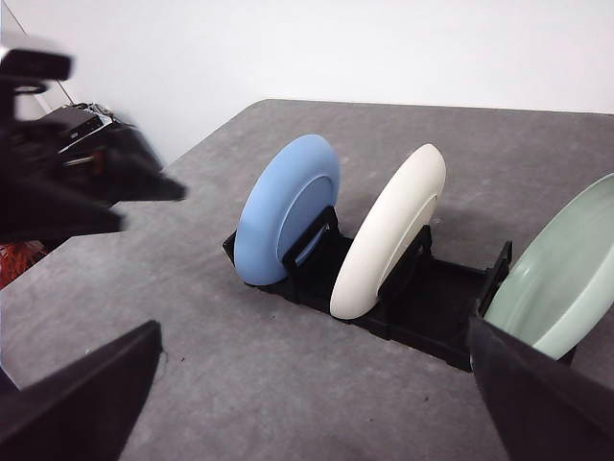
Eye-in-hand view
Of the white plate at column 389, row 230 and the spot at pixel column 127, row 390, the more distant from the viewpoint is the white plate at column 389, row 230.
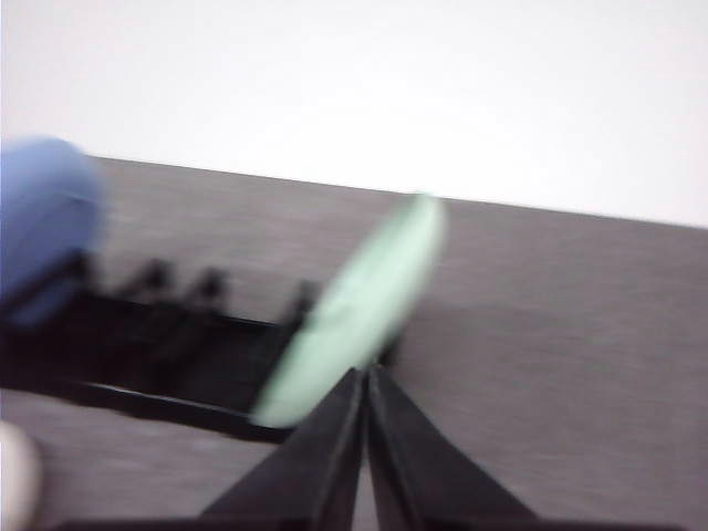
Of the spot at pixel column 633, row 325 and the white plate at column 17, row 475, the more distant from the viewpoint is the spot at pixel column 633, row 325.
